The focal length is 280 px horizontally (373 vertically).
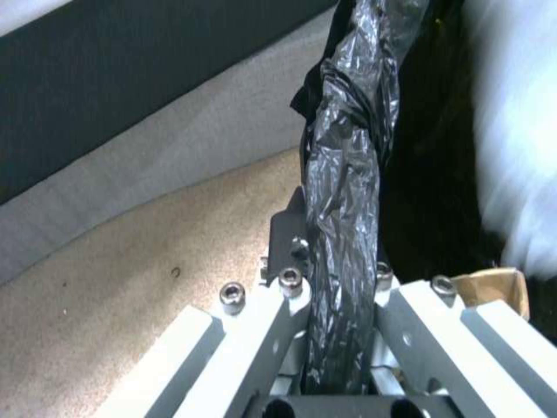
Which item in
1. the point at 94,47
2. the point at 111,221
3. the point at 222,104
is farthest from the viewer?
the point at 111,221

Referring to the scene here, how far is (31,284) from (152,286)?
264mm

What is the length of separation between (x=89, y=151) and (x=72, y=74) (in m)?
0.083

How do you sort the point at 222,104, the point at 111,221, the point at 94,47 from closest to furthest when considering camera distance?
the point at 94,47
the point at 222,104
the point at 111,221

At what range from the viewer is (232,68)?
0.400m

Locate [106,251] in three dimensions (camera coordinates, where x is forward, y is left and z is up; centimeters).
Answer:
(51.7, 31.8, -5.7)

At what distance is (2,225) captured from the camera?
0.445 m

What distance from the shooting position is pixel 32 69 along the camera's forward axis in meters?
0.273

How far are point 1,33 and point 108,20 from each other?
8.6 cm

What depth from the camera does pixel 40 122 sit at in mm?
304

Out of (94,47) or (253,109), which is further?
(253,109)

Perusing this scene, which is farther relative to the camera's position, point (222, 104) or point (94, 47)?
point (222, 104)

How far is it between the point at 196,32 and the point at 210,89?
0.075m

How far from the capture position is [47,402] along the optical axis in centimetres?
41.2

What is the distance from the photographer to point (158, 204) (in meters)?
0.539

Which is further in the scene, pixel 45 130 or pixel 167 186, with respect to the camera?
pixel 167 186

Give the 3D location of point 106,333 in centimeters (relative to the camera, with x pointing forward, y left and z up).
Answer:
(44.2, 27.3, -14.7)

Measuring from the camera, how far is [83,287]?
0.494m

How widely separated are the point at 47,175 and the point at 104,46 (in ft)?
0.487

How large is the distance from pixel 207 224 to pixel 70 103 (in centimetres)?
24.2

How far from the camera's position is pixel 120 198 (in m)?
0.507

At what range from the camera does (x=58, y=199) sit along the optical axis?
45.8 centimetres

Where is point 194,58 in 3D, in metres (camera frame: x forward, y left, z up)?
(0.358, 0.107, 0.147)
